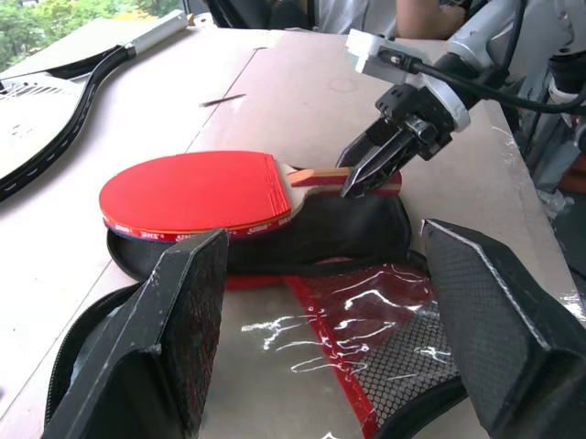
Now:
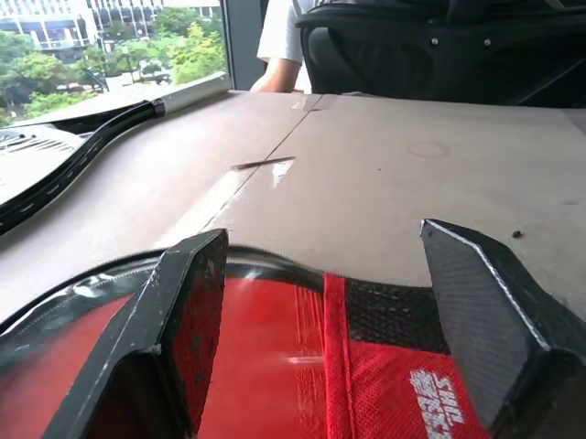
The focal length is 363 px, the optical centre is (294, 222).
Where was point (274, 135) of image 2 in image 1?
[229, 75]
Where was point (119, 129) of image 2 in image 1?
[103, 73]
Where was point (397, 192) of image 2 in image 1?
[312, 120]
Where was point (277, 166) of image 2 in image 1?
[233, 103]
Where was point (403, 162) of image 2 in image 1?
[321, 96]
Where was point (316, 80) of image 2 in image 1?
[261, 14]
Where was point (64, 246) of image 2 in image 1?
[103, 168]
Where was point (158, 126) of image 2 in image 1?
[134, 68]
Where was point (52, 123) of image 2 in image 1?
[47, 71]
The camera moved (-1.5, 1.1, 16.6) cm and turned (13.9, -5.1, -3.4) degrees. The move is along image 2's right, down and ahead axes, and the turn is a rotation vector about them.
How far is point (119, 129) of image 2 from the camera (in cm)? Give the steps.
Match in image 1: (103, 73)
Lens distortion: small
Corrected for the turn = (103, 73) rotated by (-13.9, 5.1, 3.4) degrees = (159, 163)
Disparity in x = 159 − 119 = 40 px
Pixels from centre = 159 − 294 = -135 px
Depth = (focal length × move right − pixels from centre × move ahead) / disparity = (363 × (-1.5) − (-135) × 16.6) / 40 = (-544.5 − (-2241)) / 40 = 1696.5 / 40 = 42.4 cm
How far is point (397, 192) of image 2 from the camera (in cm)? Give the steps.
Match in image 1: (312, 120)
Lens distortion: small
Corrected for the turn = (312, 120) rotated by (-13.9, 5.1, 3.4) degrees = (347, 212)
Disparity in x = 347 − 397 = -50 px
Pixels from centre = 347 − 294 = 53 px
Depth = (focal length × move right − pixels from centre × move ahead) / disparity = (363 × (-1.5) − 53 × 16.6) / (-50) = (-544.5 − 879.8) / (-50) = -1424.3 / (-50) = 28.5 cm
